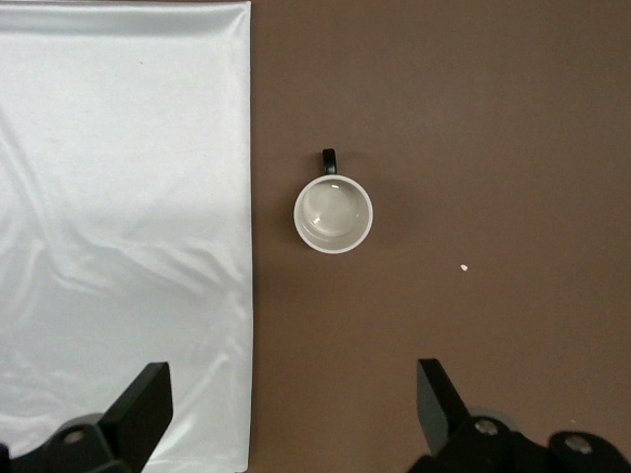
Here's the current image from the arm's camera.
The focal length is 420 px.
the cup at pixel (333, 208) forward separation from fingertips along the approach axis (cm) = 42
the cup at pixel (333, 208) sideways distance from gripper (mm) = right: 30
